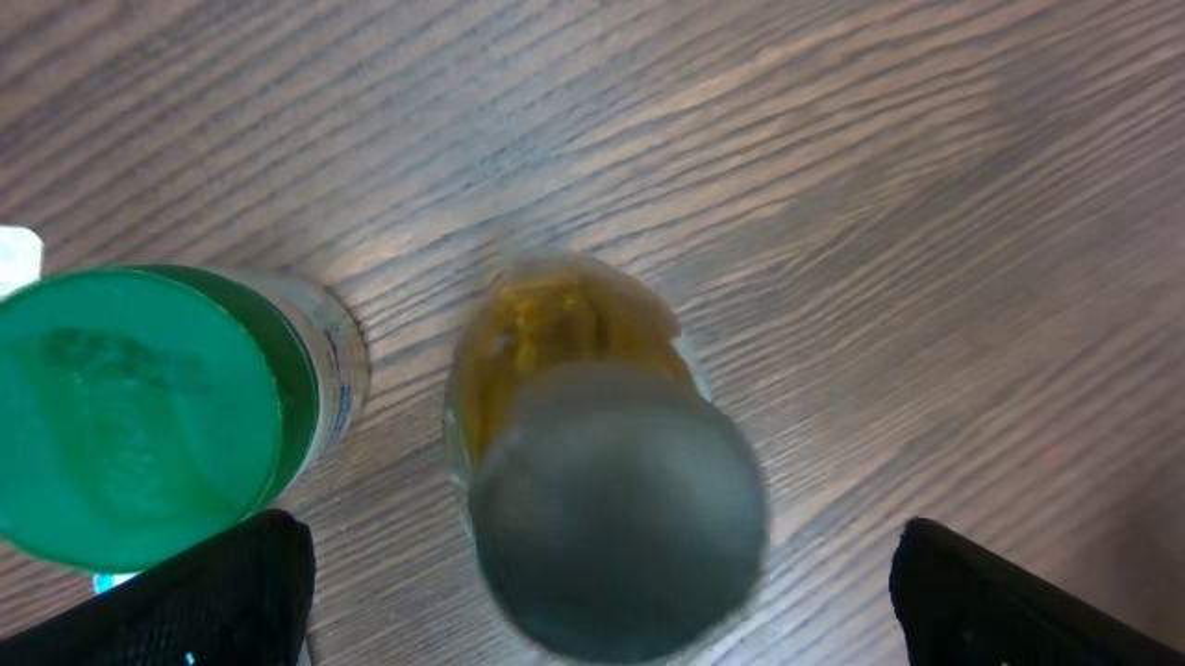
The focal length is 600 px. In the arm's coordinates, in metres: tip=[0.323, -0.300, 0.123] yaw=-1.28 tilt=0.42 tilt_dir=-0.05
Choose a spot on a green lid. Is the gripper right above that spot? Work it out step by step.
Green lid: at (158, 389)
Spot straight below the gripper: (540, 406)
Error right in the picture: about -0.085 m
Error up in the picture: about 0.019 m
Picture right, in the arm's axes = (cos(yaw), sin(yaw)) = (cos(-1.28), sin(-1.28)) = (0.287, -0.958)
Picture up, in the arm's axes = (-sin(yaw), cos(yaw)) = (0.958, 0.287)
Move = error right * picture right + error up * picture up = -0.085 * (0.287, -0.958) + 0.019 * (0.958, 0.287) = (-0.006, 0.087) m
Target = tip + move = (0.323, -0.300) + (-0.006, 0.087) = (0.317, -0.213) m
Length of the move = sqrt((-0.006)^2 + 0.087^2) = 0.087 m
Lined up (within 0.02 m)? 0.087 >= 0.02, so no
